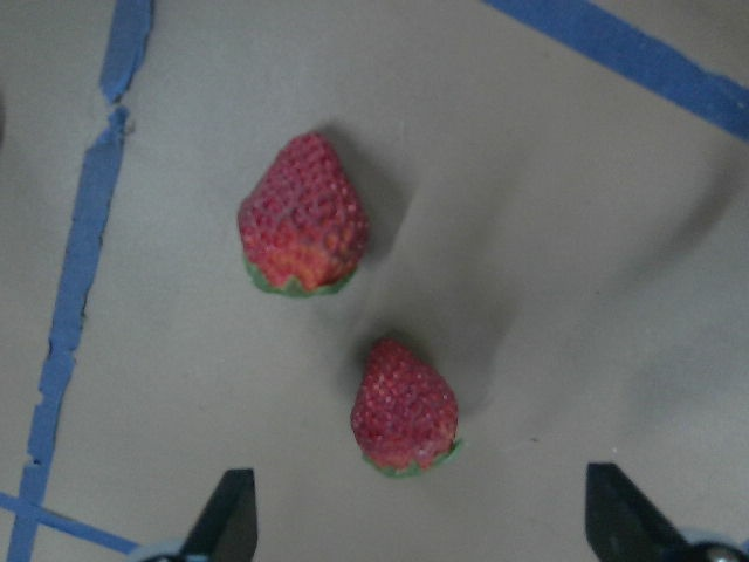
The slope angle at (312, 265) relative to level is 14°.
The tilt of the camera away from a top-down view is 28°.
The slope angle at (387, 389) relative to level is 52°.
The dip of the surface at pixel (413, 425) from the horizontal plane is 39°.
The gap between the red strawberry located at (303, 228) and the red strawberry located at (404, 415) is 1in.
